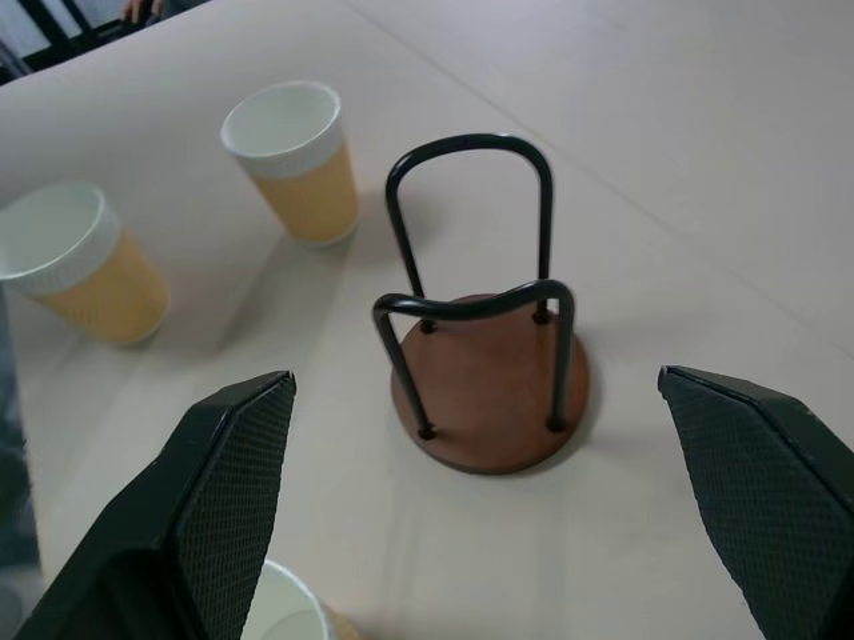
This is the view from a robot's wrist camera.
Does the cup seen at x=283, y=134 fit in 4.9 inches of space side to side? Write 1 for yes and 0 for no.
1
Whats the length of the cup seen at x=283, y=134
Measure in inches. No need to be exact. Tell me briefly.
Roughly 4 inches.
